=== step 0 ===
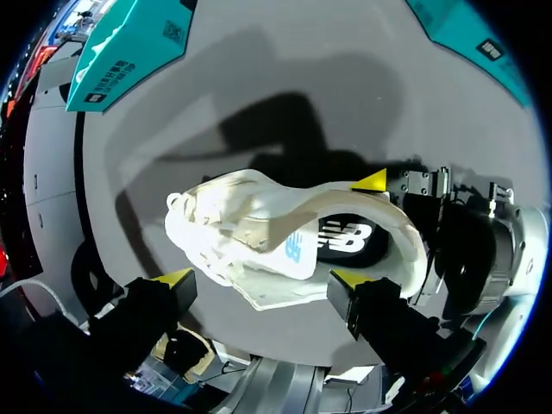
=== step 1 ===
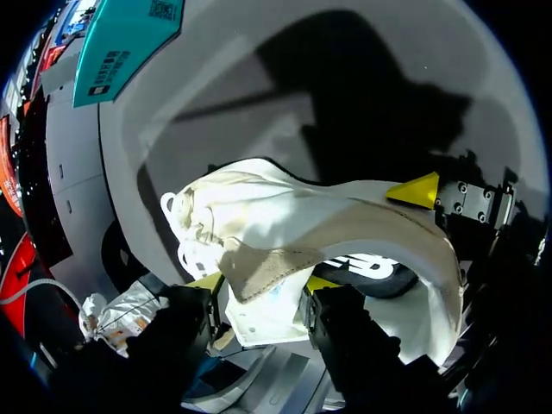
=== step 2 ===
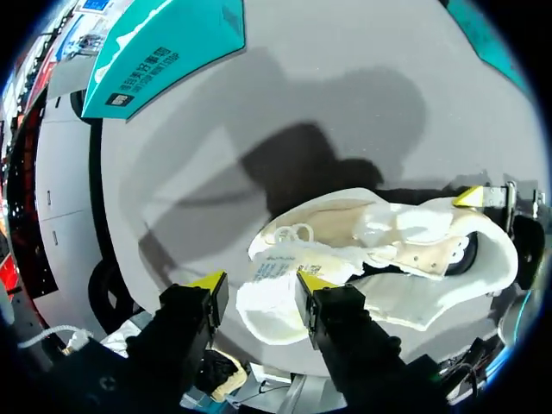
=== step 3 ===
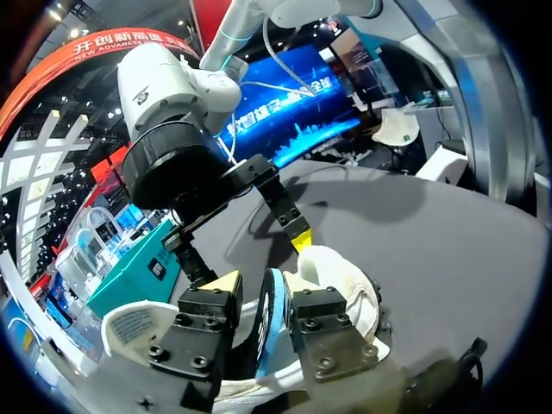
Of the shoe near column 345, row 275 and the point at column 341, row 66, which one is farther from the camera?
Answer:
the point at column 341, row 66
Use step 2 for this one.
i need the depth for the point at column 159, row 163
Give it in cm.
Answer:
roughly 29.0 cm
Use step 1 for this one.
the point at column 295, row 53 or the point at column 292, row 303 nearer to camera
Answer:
the point at column 292, row 303
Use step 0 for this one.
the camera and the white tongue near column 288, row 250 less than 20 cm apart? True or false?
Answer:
true
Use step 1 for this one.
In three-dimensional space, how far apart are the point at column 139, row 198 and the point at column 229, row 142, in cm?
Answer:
roughly 33.8 cm
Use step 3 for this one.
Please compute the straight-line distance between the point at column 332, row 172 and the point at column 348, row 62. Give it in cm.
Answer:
roughly 474.3 cm
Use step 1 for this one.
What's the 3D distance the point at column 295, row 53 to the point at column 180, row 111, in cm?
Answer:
roughly 16.6 cm
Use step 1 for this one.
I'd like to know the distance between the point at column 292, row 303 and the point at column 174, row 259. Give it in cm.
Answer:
roughly 37.5 cm
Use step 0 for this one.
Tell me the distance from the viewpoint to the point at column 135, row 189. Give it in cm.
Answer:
roughly 30.4 cm
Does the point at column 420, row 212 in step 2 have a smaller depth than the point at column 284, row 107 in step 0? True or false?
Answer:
true
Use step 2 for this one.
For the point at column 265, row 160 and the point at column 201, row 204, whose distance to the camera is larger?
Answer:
the point at column 201, row 204
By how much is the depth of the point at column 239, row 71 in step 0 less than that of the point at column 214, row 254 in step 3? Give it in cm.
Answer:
28.6 cm
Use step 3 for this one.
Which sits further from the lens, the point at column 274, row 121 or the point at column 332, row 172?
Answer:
the point at column 274, row 121
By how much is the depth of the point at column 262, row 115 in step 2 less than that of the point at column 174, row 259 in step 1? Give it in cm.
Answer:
16.9 cm
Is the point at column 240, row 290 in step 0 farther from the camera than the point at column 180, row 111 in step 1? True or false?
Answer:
false
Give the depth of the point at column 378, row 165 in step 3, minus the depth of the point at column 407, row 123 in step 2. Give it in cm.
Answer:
180.3 cm
